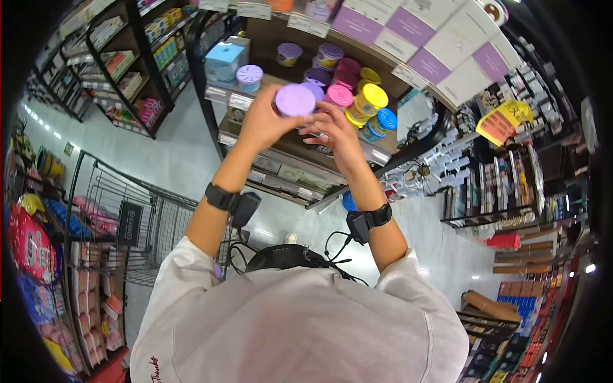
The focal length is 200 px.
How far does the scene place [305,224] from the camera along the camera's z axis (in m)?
1.530

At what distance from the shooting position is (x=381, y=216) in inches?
14.01

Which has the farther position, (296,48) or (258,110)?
(296,48)

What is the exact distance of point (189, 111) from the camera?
1484 mm

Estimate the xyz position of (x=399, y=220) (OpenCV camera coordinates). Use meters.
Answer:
(0.970, 0.285, 1.817)

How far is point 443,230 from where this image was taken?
1902mm

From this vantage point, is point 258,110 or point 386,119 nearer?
point 258,110

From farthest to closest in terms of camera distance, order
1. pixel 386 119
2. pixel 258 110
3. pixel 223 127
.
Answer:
1. pixel 223 127
2. pixel 386 119
3. pixel 258 110

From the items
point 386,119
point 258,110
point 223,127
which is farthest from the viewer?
point 223,127

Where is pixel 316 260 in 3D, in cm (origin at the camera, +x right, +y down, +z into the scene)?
(3.1, 17.4, 48.3)

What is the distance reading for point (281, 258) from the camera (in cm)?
44.2

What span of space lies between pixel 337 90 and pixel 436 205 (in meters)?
2.095

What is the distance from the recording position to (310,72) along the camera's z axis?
0.482m

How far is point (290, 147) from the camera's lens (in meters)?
0.821

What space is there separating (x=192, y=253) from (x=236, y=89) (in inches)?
17.22

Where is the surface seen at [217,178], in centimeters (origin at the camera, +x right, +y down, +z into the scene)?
(-14.8, -2.5, 31.5)

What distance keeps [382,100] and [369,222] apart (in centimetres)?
28.8

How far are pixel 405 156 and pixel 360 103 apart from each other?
0.744ft

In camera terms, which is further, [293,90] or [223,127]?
[223,127]

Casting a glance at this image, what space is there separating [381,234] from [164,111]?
193.1 centimetres

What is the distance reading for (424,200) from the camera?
1.851 m

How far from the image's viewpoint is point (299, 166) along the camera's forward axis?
34.82 inches

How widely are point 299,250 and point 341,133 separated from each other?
12.25 inches
